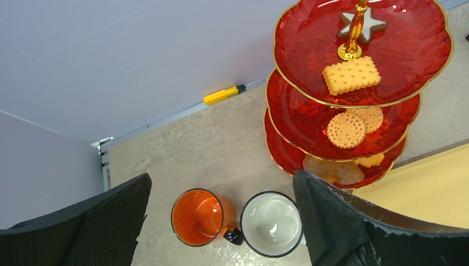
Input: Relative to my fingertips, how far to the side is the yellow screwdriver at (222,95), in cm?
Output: Left: 2.8cm
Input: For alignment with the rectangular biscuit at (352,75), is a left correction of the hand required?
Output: Nope
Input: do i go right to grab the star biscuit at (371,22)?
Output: Yep
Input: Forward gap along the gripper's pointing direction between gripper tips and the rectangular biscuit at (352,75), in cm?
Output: ~11.2cm
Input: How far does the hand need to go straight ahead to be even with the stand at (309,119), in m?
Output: ~0.159m
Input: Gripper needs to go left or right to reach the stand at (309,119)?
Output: Right
